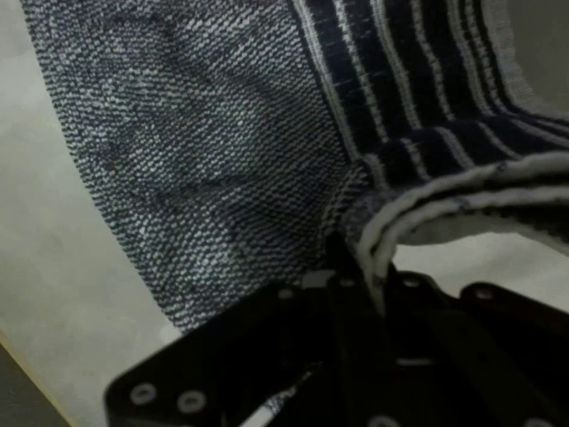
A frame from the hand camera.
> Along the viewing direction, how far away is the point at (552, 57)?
24.4 cm
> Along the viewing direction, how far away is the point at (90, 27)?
19.3 cm
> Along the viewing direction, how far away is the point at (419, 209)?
15.6 cm
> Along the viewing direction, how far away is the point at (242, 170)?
19.2 cm
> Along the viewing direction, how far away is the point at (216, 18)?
19.8 cm
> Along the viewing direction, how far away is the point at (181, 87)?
19.7 cm
